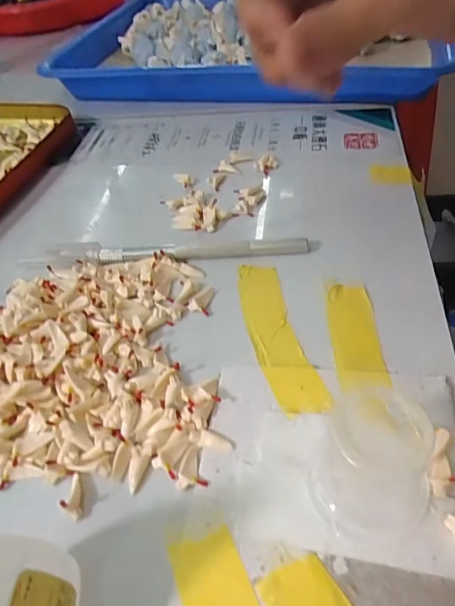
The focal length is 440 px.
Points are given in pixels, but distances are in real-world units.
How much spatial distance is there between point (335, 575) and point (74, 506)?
0.292ft

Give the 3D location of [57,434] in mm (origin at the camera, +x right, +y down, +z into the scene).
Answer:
(-63, 50, 167)

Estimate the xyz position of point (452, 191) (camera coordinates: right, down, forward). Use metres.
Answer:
(0.658, -0.324, 1.260)

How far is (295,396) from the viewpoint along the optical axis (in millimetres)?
165

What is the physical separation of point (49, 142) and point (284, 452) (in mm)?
292

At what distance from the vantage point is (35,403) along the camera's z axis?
7.01 inches

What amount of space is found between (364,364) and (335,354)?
0.013 metres

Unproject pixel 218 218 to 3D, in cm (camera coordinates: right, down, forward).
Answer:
(-0.4, -4.8, 26.0)

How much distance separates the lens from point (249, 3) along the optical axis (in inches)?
6.90

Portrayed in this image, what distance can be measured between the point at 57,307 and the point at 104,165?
0.150 metres

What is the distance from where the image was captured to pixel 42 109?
368 millimetres

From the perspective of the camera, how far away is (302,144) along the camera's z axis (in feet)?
1.016

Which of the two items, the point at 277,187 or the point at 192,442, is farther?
the point at 277,187

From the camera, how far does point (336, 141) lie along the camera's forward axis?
0.307 m

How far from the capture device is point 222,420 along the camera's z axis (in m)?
0.165

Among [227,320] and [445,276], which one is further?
[445,276]

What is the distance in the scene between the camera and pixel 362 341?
0.604 ft

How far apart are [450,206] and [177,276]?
120.5cm

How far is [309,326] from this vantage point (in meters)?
0.194

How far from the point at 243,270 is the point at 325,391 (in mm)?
85

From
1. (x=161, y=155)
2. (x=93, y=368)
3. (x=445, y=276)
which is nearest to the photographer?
(x=93, y=368)

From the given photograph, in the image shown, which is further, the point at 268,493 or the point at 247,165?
the point at 247,165

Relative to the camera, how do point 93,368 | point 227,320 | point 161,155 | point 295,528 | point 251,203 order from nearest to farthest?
1. point 295,528
2. point 93,368
3. point 227,320
4. point 251,203
5. point 161,155
